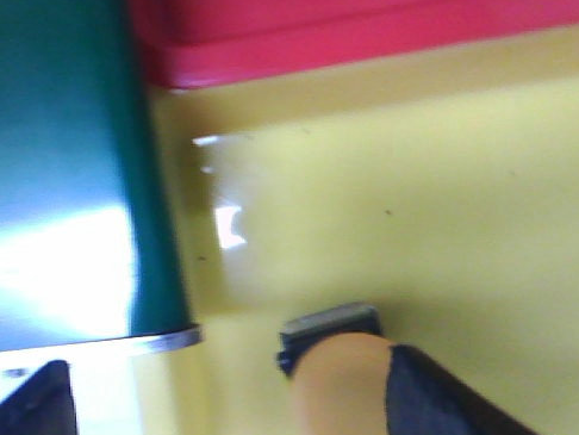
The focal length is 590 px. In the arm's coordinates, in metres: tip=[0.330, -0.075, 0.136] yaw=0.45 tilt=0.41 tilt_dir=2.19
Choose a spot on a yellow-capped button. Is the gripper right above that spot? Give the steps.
Yellow-capped button: pixel (348, 399)
Where the gripper would land: (259, 330)
Gap right in the image: about 0.027 m
Gap up in the image: about -0.011 m
Image right, in the arm's axes = (cos(yaw), sin(yaw)) = (cos(0.45), sin(0.45)) = (0.900, 0.435)
Image up, in the arm's axes = (-sin(yaw), cos(yaw)) = (-0.435, 0.900)
Move = gap right * image right + gap up * image up = 0.027 * (0.900, 0.435) + (-0.011) * (-0.435, 0.900) = (0.029, 0.002) m
Target = tip + move = (0.330, -0.075) + (0.029, 0.002) = (0.359, -0.073) m
Length of the move = sqrt(0.029^2 + 0.002^2) = 0.029 m
Lined up (within 0.02 m)? 0.029 >= 0.02, so no
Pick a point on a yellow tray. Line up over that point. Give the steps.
Yellow tray: pixel (443, 205)
Where the gripper would land: (259, 330)
Gap right in the image: about 0.074 m
Gap up in the image: about 0.048 m
Image right, in the arm's axes = (cos(yaw), sin(yaw)) = (cos(0.45), sin(0.45)) = (0.900, 0.435)
Image up, in the arm's axes = (-sin(yaw), cos(yaw)) = (-0.435, 0.900)
Move = gap right * image right + gap up * image up = 0.074 * (0.900, 0.435) + 0.048 * (-0.435, 0.900) = (0.046, 0.075) m
Target = tip + move = (0.330, -0.075) + (0.046, 0.075) = (0.376, 0.000) m
Length of the move = sqrt(0.046^2 + 0.075^2) = 0.088 m
Lined up already (within 0.02 m)? 0.088 >= 0.02, so no
